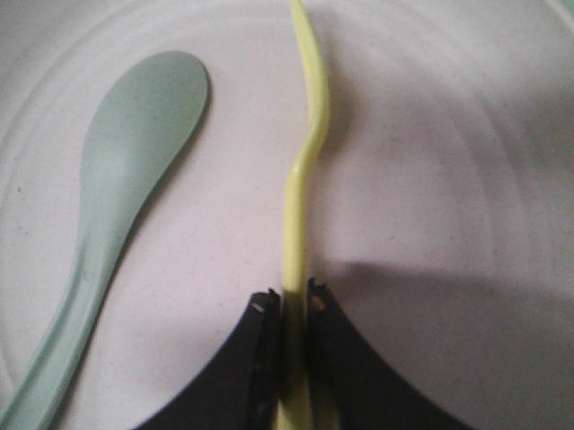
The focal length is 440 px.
Seen from the camera, point (449, 407) lies at a depth of 12.5 centimeters.
Seen from the camera, point (224, 109) lies at a depth of 15.3 centimeters.
Seen from the camera, point (99, 269) lies at a depth of 15.0 centimeters.
Seen from the camera, point (407, 352) lies at a depth of 13.1 centimeters.
